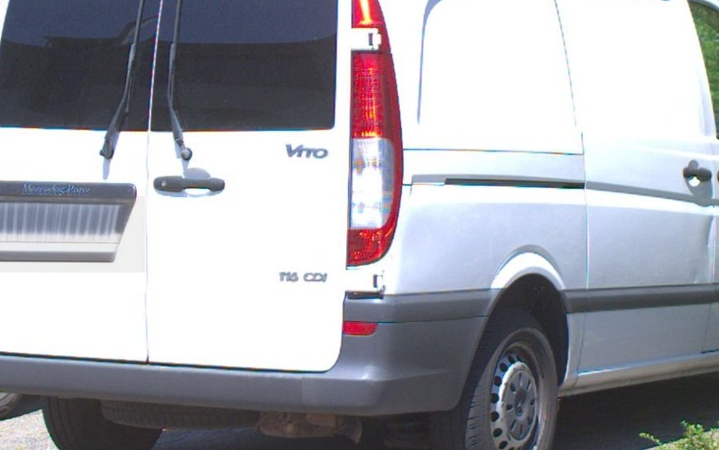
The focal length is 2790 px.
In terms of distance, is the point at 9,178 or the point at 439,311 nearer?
the point at 439,311

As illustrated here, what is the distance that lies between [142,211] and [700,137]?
2.50 m

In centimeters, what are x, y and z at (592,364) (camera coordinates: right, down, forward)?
(83, 49, 999)

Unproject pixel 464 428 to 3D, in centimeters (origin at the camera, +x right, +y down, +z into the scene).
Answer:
(35, 67, 927)

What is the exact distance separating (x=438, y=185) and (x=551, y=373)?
3.42 ft

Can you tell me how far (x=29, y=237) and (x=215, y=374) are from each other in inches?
35.9

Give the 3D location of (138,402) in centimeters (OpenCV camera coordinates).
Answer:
(-73, 58, 922)

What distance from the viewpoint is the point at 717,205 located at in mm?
10882

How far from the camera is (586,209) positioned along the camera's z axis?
32.3ft

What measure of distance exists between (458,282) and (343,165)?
551 millimetres

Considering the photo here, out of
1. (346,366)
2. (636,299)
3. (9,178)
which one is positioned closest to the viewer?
(346,366)

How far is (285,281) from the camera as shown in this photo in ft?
29.7

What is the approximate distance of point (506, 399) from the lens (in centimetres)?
926

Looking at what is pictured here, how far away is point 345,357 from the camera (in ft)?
29.3

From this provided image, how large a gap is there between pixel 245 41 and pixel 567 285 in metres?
1.49

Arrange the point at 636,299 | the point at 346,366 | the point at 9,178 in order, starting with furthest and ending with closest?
the point at 636,299 → the point at 9,178 → the point at 346,366

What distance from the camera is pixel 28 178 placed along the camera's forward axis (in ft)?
31.4

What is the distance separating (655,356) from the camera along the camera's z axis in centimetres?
1045

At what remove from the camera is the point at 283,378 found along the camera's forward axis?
907cm

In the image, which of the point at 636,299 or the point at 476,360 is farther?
the point at 636,299

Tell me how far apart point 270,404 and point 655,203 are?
2076mm

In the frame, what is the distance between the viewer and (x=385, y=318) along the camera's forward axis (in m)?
8.93
